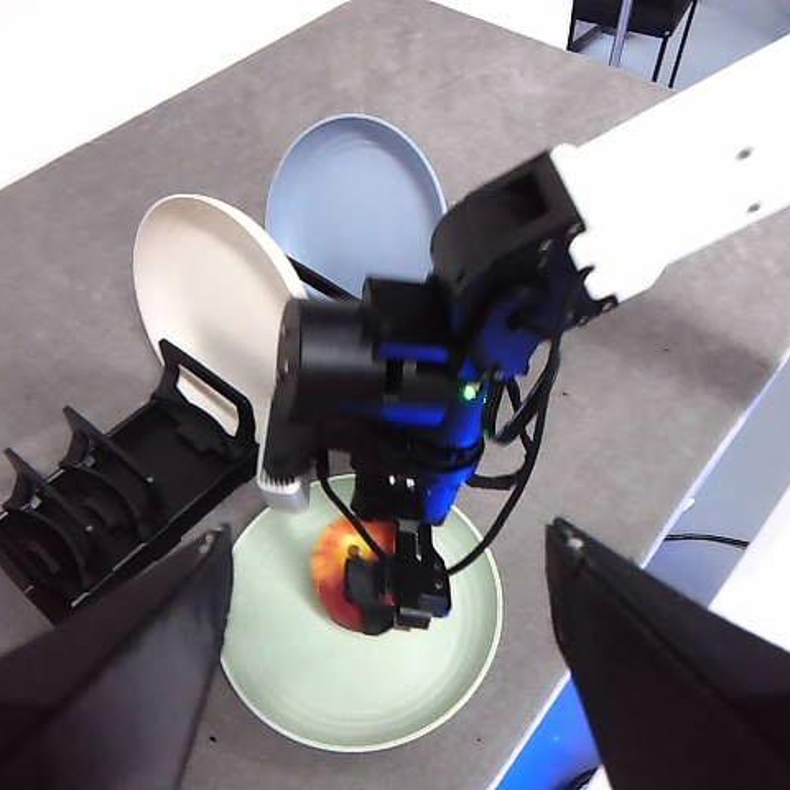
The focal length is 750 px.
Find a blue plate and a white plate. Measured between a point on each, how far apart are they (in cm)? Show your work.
Blue plate: pixel (356, 188), depth: about 65.9 cm
White plate: pixel (206, 288), depth: about 59.8 cm
Gap in the image plane: about 15.2 cm
Depth gap = 65.9 - 59.8 = 6.1 cm
Straight-line distance = sqrt(gap in the image plane^2 + depth gap^2) = sqrt(15.2^2 + 6.1^2) = 16.4 cm
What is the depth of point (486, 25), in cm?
105.8
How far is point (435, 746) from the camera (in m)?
0.488
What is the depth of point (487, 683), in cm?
51.2
